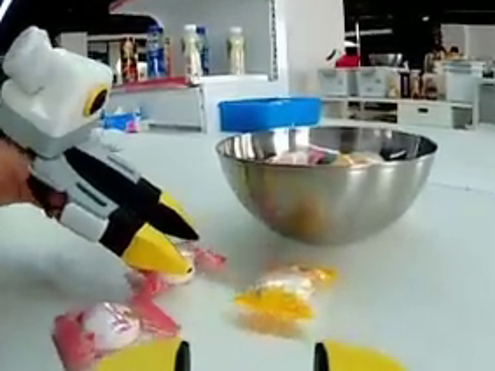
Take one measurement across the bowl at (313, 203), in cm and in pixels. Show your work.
Real size ≈ 15.1 cm
Opposite edges: (231, 185), (422, 185)
Size in pixels = 422 - 231 = 191 px
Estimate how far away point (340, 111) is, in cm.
297.6
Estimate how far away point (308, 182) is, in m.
0.248
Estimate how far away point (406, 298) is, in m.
0.230
